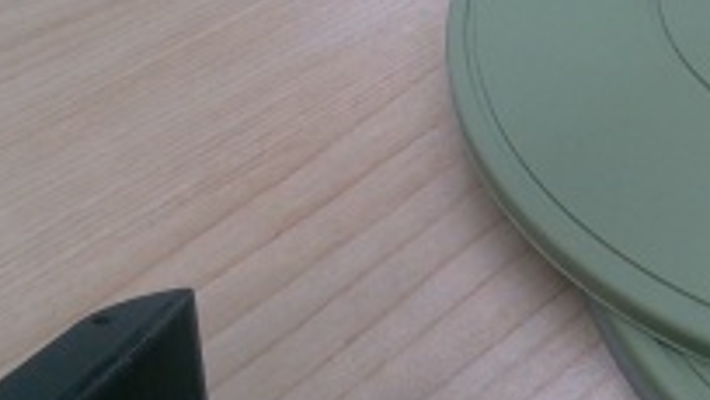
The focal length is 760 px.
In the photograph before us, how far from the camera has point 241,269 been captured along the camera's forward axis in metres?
0.14

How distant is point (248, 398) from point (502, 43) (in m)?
0.07

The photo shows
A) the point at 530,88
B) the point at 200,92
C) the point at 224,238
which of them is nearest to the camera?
the point at 530,88

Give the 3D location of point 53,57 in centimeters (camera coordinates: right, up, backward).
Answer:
(-7.0, 3.3, -19.6)

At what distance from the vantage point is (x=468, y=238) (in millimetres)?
133

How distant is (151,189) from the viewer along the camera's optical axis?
0.16 m

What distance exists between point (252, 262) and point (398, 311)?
30mm

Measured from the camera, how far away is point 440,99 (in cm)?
15.7

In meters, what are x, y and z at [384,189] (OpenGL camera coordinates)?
(0.006, 0.002, -0.145)

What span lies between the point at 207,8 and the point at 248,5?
10 mm

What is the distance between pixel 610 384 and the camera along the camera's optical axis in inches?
4.33

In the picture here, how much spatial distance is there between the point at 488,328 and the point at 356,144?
5.1cm

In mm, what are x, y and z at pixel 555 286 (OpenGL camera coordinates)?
(34, -14, -123)

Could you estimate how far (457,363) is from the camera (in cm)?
11.9

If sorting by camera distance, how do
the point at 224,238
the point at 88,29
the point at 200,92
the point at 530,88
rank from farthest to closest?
the point at 88,29
the point at 200,92
the point at 224,238
the point at 530,88

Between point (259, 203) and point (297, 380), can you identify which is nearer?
point (297, 380)

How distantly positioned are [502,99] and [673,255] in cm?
4.1

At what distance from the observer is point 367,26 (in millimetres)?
176

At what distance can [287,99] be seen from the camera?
167mm

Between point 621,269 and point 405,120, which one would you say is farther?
point 405,120

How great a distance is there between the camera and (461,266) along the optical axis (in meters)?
0.13

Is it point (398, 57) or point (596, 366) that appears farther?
point (398, 57)

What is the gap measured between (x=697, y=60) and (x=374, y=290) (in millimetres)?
67
